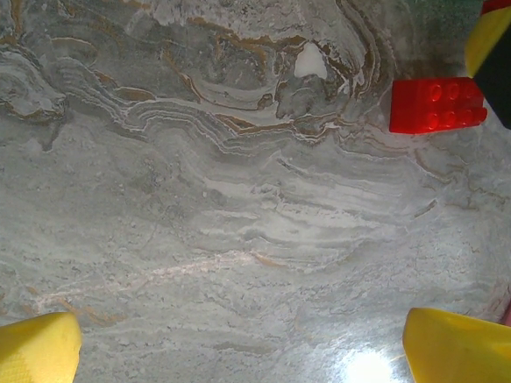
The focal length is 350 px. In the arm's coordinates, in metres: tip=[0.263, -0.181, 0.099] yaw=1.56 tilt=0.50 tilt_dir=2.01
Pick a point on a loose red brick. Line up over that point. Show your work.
Loose red brick: pixel (436, 103)
Where the gripper would land: (161, 234)
Gap right in the image: about 0.160 m
Gap up in the image: about 0.063 m
Image right, in the arm's axes = (cos(yaw), sin(yaw)) = (cos(1.56), sin(1.56)) = (0.011, 1.000)
Image up, in the arm's axes = (-sin(yaw), cos(yaw)) = (-1.000, 0.011)
Move = gap right * image right + gap up * image up = 0.160 * (0.011, 1.000) + 0.063 * (-1.000, 0.011) = (-0.061, 0.161) m
Goal = tip + move = (0.263, -0.181) + (-0.061, 0.161) = (0.202, -0.020) m
Length of the move = sqrt((-0.061)^2 + 0.161^2) = 0.172 m
Already lined up (within 0.02 m)? 0.172 >= 0.02, so no
